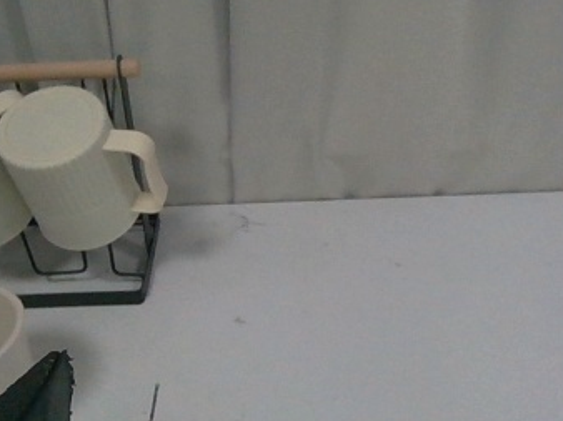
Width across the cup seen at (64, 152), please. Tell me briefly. The real width of the cup seen at (64, 152) is roughly 9 centimeters.
